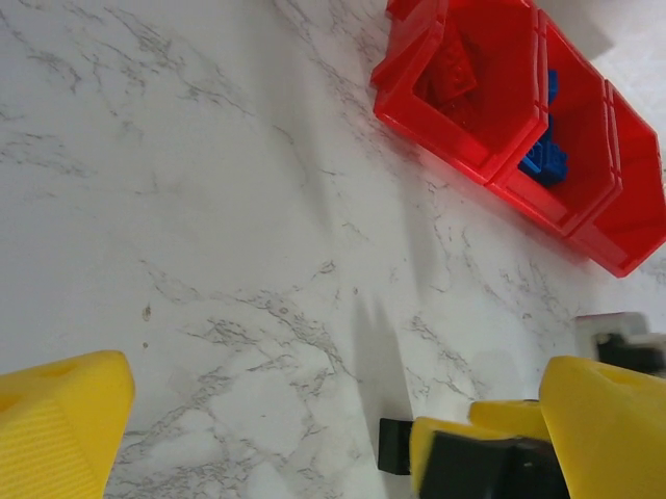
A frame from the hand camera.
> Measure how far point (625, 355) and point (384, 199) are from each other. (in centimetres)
19.0cm
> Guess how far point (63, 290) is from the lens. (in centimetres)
19.2cm
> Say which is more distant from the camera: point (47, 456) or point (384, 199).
Point (384, 199)
